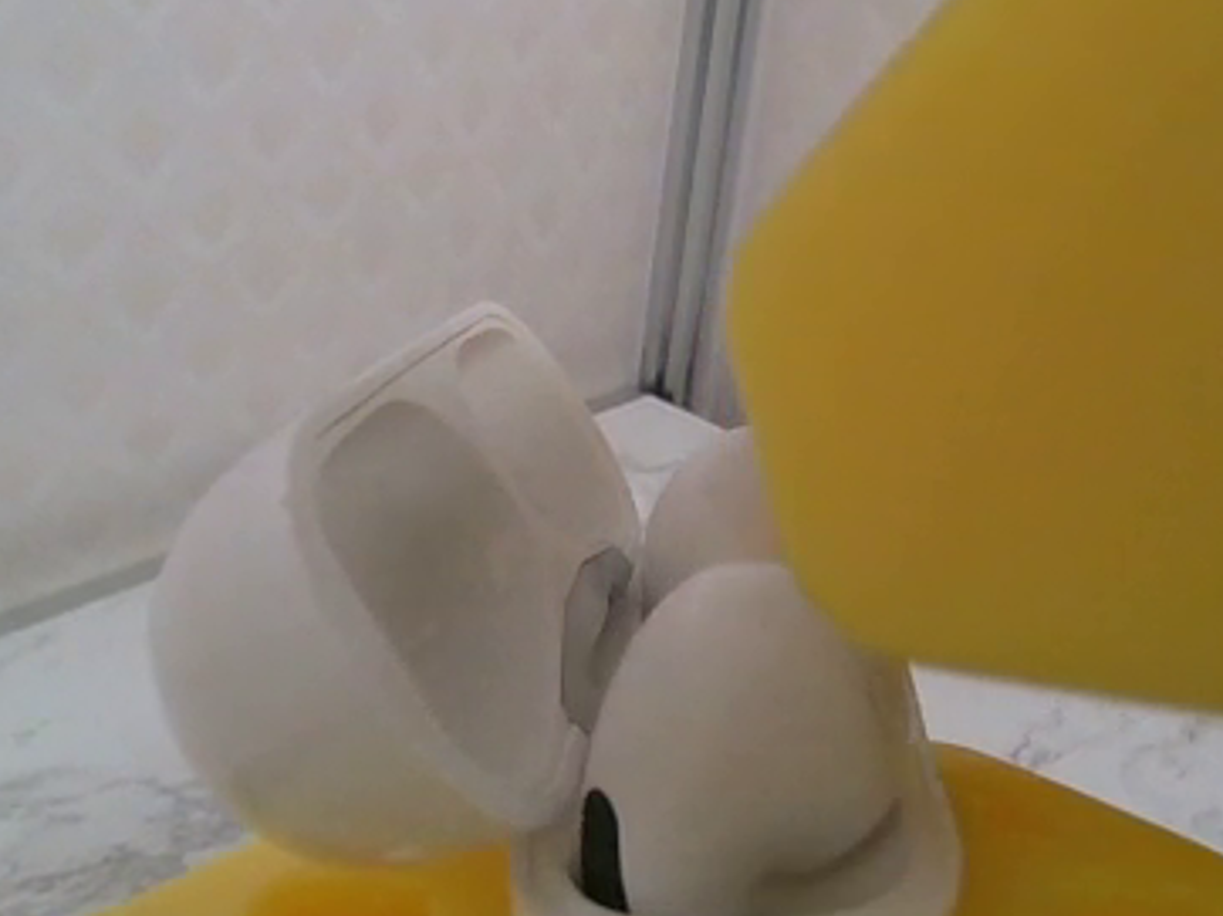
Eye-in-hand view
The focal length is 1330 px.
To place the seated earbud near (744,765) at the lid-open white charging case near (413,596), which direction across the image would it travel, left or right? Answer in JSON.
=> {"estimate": "left"}
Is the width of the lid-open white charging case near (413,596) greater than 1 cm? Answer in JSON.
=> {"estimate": true}
